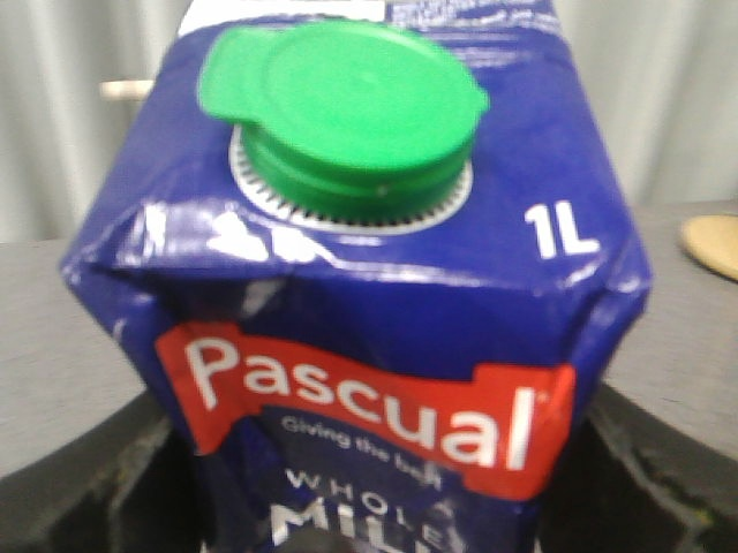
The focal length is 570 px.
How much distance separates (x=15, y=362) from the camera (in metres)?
0.398

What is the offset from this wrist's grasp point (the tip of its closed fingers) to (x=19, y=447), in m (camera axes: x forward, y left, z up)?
(0.218, 0.204, -0.080)

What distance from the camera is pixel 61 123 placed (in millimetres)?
506

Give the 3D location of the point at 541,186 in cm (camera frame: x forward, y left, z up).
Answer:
(6.8, -2.0, 0.8)

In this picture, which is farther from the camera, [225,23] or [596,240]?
[225,23]

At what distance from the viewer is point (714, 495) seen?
62 millimetres

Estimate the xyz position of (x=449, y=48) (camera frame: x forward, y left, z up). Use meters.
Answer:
(0.081, -0.011, 0.029)

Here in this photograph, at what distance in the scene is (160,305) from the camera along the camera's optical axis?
0.063 meters

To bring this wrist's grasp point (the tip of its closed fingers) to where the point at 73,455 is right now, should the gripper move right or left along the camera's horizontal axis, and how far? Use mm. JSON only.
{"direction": "left", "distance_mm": 37}

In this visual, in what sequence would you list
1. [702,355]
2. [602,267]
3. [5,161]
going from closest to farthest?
[602,267], [702,355], [5,161]

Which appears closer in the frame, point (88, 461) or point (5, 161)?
point (88, 461)

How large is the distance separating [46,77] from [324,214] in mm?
527

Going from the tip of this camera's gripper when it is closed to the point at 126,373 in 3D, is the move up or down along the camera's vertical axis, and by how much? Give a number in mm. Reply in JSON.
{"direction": "down", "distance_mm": 49}

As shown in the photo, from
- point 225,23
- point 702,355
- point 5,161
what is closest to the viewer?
point 225,23

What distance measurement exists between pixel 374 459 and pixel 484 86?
5.1cm

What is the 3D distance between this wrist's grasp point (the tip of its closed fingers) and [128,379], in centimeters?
31.8

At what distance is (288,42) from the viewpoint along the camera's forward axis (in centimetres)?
6.7

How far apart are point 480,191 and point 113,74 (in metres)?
0.532

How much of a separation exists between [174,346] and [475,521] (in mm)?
45

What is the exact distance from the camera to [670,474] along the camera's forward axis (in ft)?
0.221

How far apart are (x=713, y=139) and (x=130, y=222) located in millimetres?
710

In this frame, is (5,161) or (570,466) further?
(5,161)

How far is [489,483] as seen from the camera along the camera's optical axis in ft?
0.228

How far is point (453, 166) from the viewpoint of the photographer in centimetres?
6.1

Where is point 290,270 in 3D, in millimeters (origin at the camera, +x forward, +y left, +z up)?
(59, 8, -2)

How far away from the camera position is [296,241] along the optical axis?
0.198 ft
